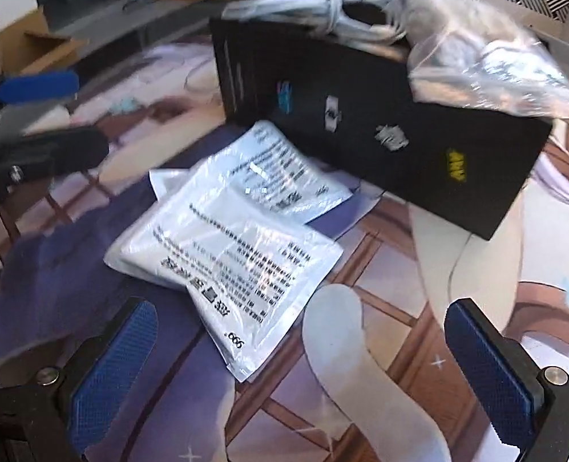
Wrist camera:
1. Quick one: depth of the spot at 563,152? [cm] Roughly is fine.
approx. 19cm
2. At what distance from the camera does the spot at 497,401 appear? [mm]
approx. 69mm
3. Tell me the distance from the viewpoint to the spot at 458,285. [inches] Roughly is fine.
approx. 6in
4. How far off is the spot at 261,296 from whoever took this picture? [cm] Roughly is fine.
approx. 14cm
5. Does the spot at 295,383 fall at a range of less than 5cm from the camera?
nope
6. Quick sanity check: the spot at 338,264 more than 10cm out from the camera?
yep
